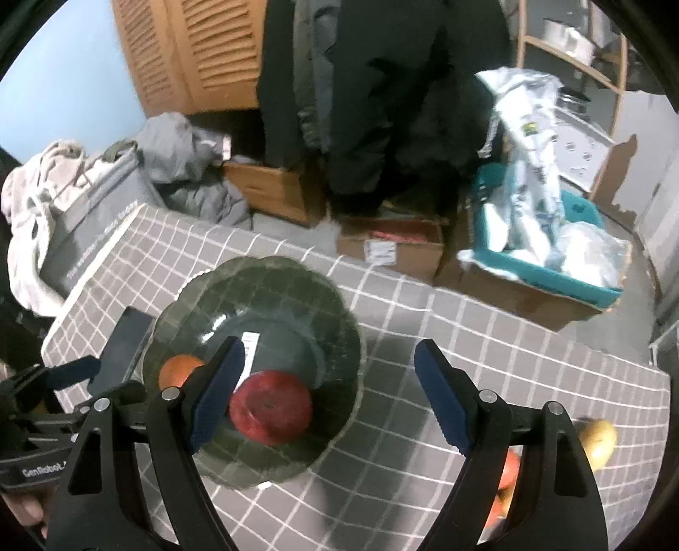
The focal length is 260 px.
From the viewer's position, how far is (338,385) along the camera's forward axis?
0.787ft

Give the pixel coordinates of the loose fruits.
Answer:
(598,440)

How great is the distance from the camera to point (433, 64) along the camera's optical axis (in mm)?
315

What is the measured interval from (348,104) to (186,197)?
1.973 feet

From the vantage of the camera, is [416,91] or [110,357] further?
[416,91]

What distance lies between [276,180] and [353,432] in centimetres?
71.7

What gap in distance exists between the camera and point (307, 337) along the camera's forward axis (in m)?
0.278

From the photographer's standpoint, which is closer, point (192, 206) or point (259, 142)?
point (192, 206)

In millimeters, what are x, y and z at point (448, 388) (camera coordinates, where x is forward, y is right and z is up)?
(75, 40, -38)

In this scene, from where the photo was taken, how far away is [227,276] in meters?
0.312

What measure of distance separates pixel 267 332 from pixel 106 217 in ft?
1.447

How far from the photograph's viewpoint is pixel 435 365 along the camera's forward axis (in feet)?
0.288

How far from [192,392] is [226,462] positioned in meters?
0.217

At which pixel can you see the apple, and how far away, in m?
(271, 406), 0.191 m

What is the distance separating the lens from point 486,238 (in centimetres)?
35.3

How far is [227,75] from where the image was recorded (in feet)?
1.660

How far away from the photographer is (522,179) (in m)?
0.327

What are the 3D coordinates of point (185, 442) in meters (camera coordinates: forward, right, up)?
(0.053, -0.039, -0.046)

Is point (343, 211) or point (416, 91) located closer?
point (416, 91)
